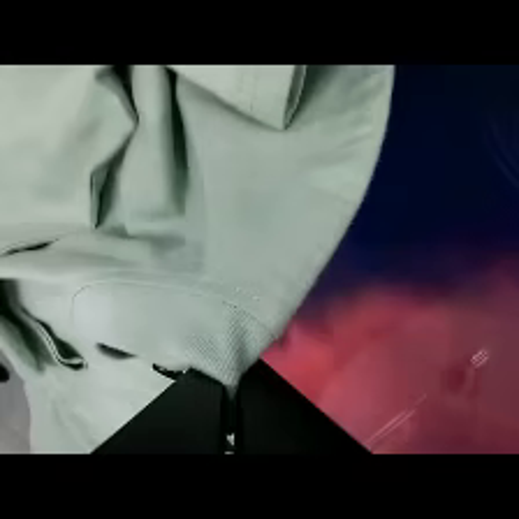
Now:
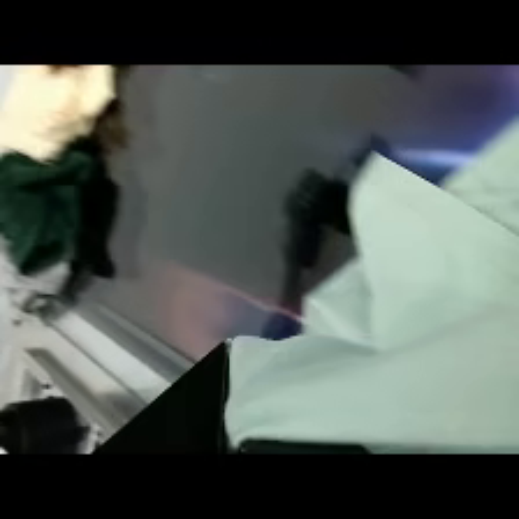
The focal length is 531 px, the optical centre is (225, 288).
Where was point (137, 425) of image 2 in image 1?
on the gripper
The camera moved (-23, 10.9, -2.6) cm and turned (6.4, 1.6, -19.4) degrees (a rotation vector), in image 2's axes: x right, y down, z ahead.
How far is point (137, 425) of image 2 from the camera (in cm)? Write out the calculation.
Same point in image 1: it moves with the camera, so can't triangulate
Estimated depth ≈ 15.0 cm
